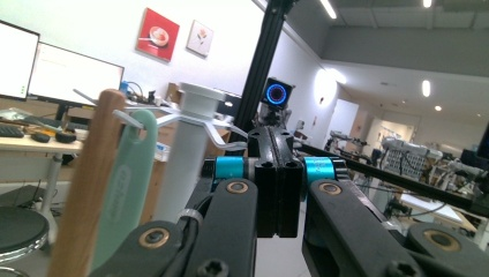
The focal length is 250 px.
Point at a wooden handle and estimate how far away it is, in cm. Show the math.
Position in the image: (76, 234)
Edges: (73, 181), (105, 188)
Span in the image = sqrt((105 - 73)^2 + (188 - 181)^2) = 33 px
Physical span: about 1.3 cm
Distance = focal length * physical span / span in the image = 250 * 1.3 / 33 = 9.8 cm
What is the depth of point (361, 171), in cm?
99.6
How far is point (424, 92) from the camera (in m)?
5.07
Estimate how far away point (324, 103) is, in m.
6.05
